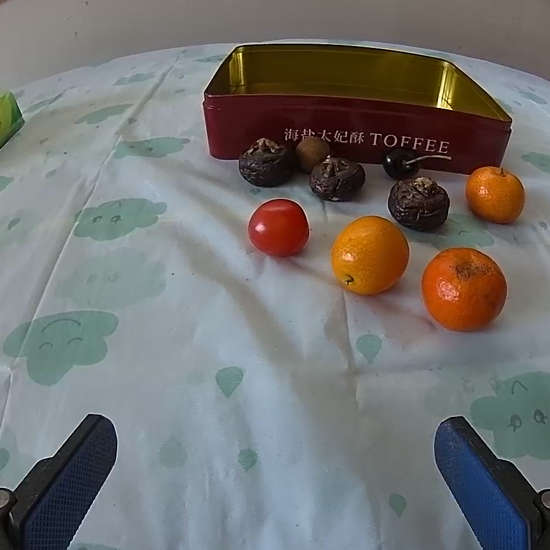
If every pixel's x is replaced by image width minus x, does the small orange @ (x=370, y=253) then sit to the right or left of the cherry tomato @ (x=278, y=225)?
left

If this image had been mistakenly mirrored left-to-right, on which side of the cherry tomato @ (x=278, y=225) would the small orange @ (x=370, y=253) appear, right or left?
left

